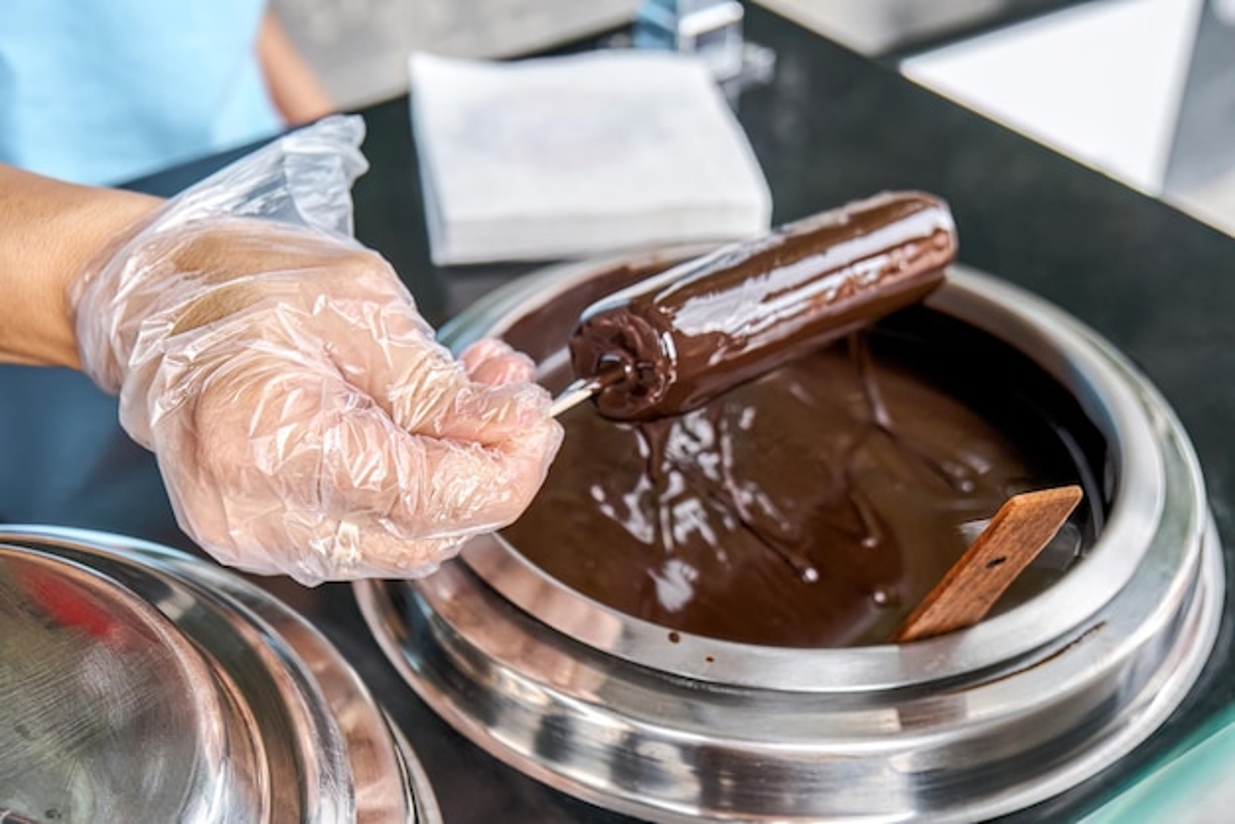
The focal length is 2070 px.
1. Is the chocolate-coated ice cream bar more than 4 inches wide, edge to edge? Answer in JSON.
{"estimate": false}
2. Of the transparent plastic glove and the chocolate-coated ice cream bar, which lies nearer to the camera? Answer in JSON.
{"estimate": "transparent plastic glove"}
